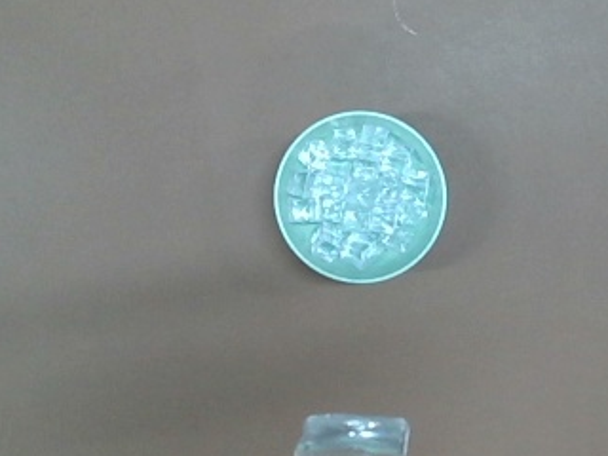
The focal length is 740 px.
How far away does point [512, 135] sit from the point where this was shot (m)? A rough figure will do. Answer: Somewhere near 0.60m.
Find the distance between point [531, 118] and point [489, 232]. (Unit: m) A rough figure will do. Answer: About 0.10m apart.
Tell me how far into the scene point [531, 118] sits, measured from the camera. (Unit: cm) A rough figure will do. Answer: 60cm from the camera.
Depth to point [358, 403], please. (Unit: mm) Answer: Looks like 647mm.
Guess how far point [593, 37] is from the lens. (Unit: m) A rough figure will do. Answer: 0.58m.
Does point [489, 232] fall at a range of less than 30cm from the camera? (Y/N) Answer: N
